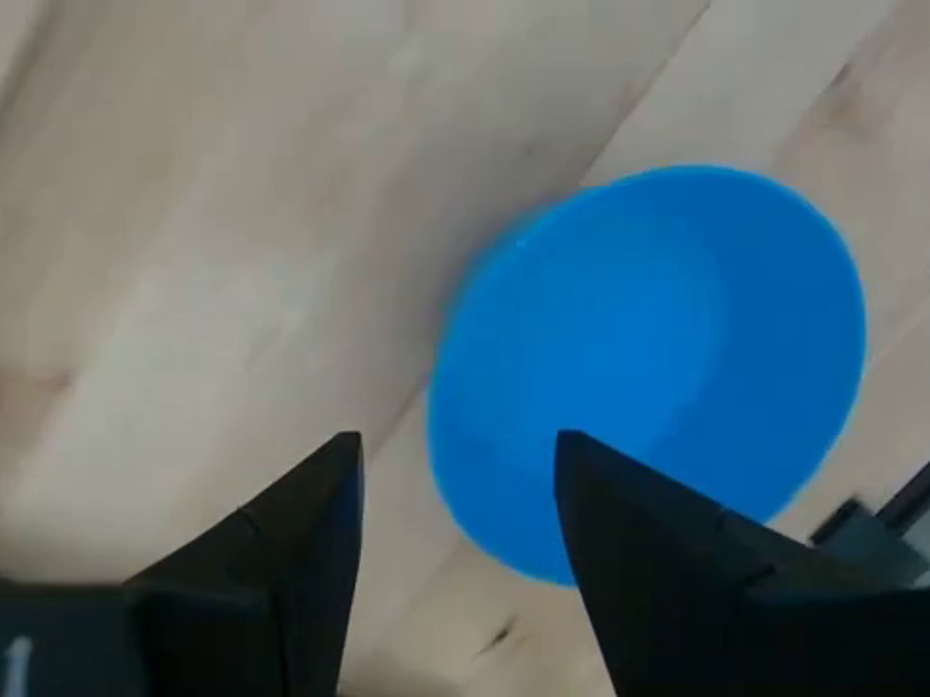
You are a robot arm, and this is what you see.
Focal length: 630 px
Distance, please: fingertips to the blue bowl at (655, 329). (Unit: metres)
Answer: 0.121 m
